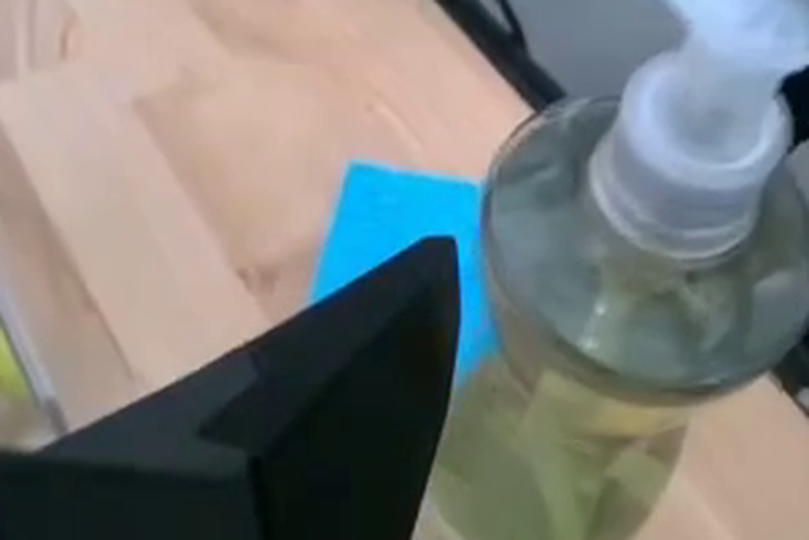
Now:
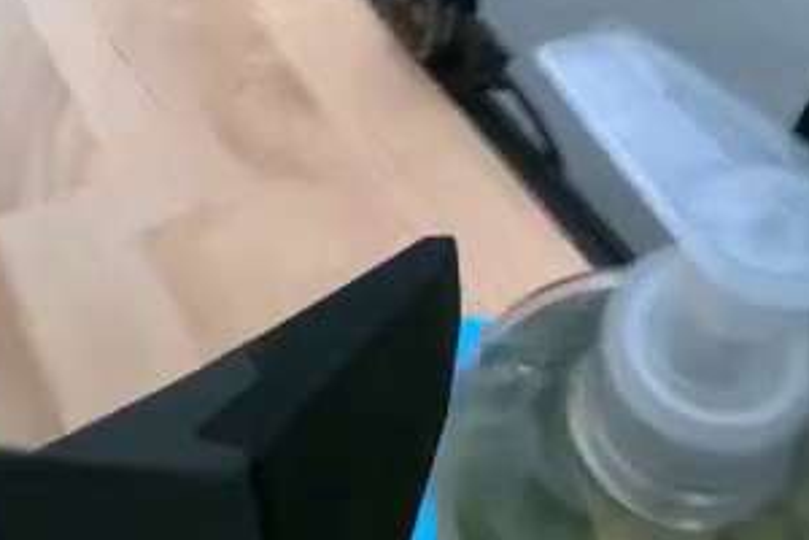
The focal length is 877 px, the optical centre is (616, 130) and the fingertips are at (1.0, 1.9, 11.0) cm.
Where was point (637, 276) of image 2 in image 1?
[643, 73]
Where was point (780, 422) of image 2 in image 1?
[755, 169]
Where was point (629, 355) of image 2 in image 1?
[644, 122]
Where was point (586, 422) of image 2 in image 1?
[606, 184]
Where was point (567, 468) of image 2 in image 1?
[593, 226]
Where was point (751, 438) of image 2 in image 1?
[732, 179]
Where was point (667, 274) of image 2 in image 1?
[672, 65]
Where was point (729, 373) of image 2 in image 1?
[718, 138]
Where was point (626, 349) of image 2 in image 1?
[642, 119]
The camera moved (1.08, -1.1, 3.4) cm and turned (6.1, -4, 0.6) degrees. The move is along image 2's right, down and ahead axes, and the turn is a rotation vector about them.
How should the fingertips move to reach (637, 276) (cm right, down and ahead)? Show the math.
Match in image 1: (643, 73)
Lens distortion: small
Without the rotation = (643, 73) rotated by (-6.1, 4, -0.6) degrees = (704, 166)
Disparity in y = 166 − 276 = -110 px
Pixels from centre = 166 − 130 = 36 px
Depth = (focal length × move down − pixels from centre × move ahead) / disparity = (877 × (-1.1) − 36 × 3.4) / (-110) = (-964.7 − 122.4) / (-110) = -1087.1 / (-110) = 9.9 cm
Right of the camera = (x − centre x) × depth / focal length = (637 − 616) × 9.9 / 877 = 0.2 cm
Down from the camera = (y − centre y) × depth / focal length = (276 − 130) × 9.9 / 877 = 1.6 cm
From the fingertips = (right, down, depth) − fingertips = (0.2, 1.6, 9.9) − (1.0, 1.9, 11.0) = (-0.8, -0.3, -1.1) cm
If I closed now, would that point be between the fingertips? yes
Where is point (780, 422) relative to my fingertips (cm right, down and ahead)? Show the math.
Match in image 1: (755, 169)
Lens distortion: small
Without the rotation = (755, 169) rotated by (-6.1, 4, -0.6) degrees = (821, 263)
Disparity in y = 263 − 422 = -159 px
Pixels from centre = 263 − 130 = 133 px
Depth = (focal length × move down − pixels from centre × move ahead) / disparity = (877 × (-1.1) − 133 × 3.4) / (-159) = (-964.7 − 452.2) / (-159) = -1416.9 / (-159) = 8.9 cm
Right of the camera = (x − centre x) × depth / focal length = (780 − 616) × 8.9 / 877 = 1.7 cm
Down from the camera = (y − centre y) × depth / focal length = (422 − 130) × 8.9 / 877 = 3.0 cm
From the fingertips = (right, down, depth) − fingertips = (1.7, 3.0, 8.9) − (1.0, 1.9, 11.0) = (0.7, 1.1, -2.1) cm
If I closed now, would that point be between the fingertips? yes
